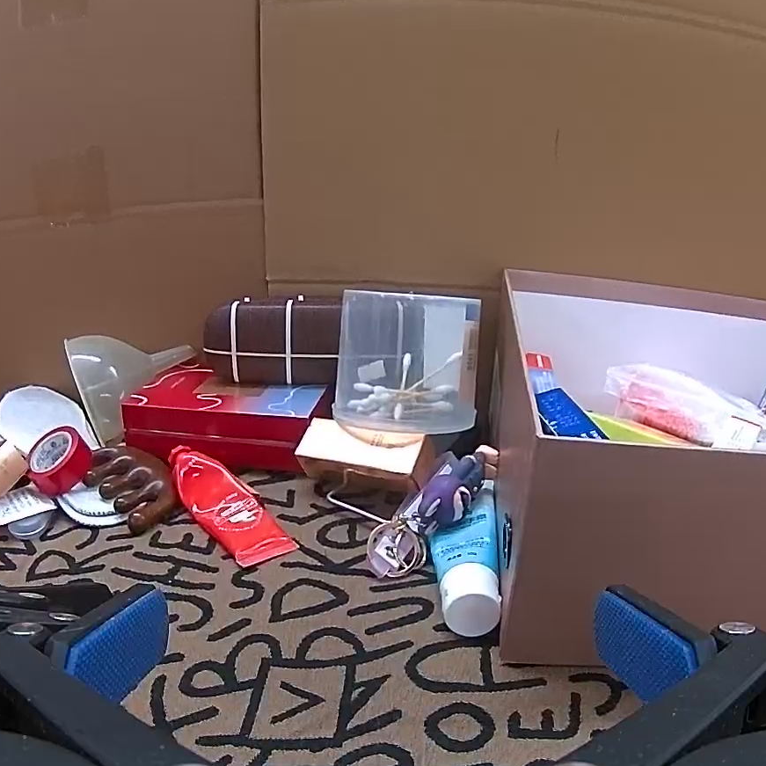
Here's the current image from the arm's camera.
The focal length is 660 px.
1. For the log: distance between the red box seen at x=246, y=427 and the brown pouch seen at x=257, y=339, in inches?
2.7 in.
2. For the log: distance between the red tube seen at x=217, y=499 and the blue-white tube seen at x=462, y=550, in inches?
6.3 in.
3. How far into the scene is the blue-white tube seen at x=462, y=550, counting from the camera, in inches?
13.3 in.
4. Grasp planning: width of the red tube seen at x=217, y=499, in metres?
0.037 m.
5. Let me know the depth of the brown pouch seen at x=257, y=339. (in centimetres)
46.6 cm.
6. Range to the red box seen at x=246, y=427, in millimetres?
439 mm.
